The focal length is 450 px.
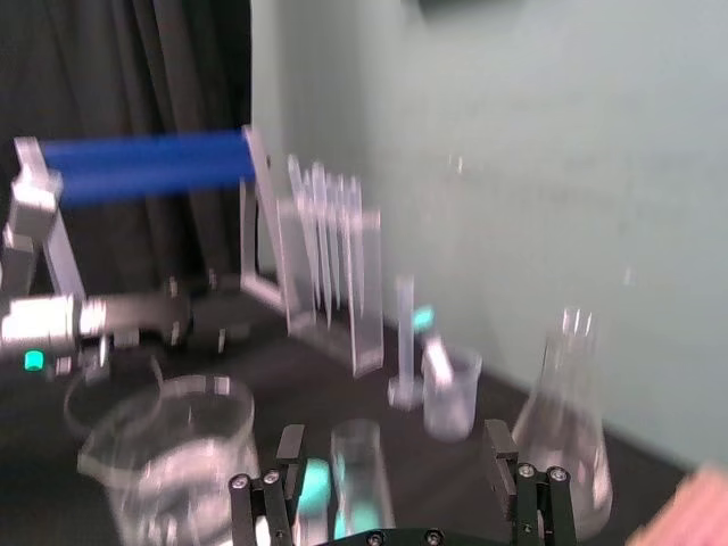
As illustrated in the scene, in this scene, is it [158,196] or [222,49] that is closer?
[158,196]

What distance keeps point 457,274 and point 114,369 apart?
63.1 centimetres

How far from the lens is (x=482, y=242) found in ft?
2.75

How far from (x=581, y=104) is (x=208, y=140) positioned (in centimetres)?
53.0

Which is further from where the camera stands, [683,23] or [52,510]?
[683,23]

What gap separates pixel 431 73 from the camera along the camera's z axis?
2.697 ft

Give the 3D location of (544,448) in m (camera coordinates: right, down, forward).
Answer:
(0.129, 0.124, 0.326)

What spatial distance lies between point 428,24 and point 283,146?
2.111ft

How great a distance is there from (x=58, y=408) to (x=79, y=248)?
78.0 cm

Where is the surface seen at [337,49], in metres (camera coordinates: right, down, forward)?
(-0.071, -0.524, 1.010)

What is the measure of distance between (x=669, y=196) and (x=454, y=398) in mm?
408

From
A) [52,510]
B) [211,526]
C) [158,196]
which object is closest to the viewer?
[211,526]

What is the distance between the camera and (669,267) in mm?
599

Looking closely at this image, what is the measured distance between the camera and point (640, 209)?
1.988 ft

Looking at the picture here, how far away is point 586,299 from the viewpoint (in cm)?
70.6

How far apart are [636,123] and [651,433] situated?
1.515ft

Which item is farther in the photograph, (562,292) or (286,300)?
(562,292)

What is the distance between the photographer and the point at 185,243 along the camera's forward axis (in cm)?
110.3

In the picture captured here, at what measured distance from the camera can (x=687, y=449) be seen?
0.65 metres

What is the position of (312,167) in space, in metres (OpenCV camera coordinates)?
(-0.155, -0.310, 1.234)

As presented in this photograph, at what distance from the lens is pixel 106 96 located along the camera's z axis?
99.0cm

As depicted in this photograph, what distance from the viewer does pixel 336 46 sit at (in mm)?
1011

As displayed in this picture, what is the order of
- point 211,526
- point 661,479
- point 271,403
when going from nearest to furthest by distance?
point 211,526 → point 661,479 → point 271,403
